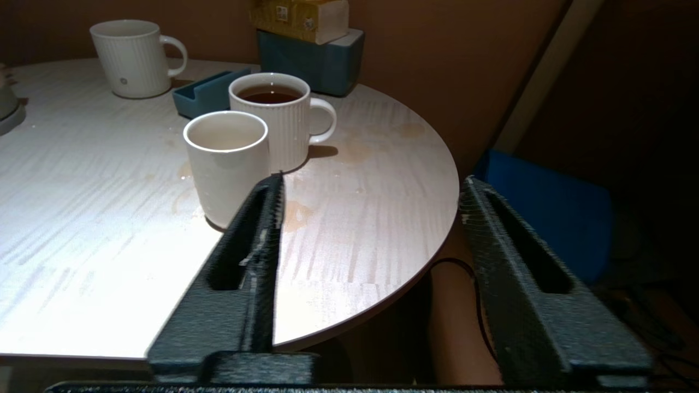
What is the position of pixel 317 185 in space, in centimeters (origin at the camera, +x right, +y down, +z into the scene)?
(-4.1, -1.6, 42.1)

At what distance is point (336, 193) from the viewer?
16.17 inches

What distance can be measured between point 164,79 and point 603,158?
2.974 feet

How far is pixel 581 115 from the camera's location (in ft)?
2.406

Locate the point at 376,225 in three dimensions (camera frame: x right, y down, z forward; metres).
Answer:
(0.027, 0.029, 0.373)

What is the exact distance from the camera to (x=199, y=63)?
69.6 centimetres

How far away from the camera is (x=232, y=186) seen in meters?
0.305

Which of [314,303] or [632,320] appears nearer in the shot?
[314,303]

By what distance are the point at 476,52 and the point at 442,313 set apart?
0.522m

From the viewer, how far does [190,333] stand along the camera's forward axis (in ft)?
0.214

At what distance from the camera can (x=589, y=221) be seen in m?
0.734

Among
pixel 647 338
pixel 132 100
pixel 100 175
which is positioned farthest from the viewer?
pixel 647 338

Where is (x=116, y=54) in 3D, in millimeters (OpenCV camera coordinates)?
(-347, -213, 513)

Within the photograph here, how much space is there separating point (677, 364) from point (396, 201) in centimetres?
68.3

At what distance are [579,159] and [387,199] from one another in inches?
24.60

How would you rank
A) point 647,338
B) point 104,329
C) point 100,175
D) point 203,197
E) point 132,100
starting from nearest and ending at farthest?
point 104,329 < point 203,197 < point 100,175 < point 132,100 < point 647,338

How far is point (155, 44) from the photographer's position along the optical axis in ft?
1.758

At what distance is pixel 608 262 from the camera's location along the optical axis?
2.403 feet

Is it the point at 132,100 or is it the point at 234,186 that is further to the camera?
the point at 132,100

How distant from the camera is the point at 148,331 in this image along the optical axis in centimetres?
26.8

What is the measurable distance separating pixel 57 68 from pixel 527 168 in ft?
3.130

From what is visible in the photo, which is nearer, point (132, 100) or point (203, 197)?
point (203, 197)

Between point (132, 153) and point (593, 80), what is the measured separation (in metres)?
0.814
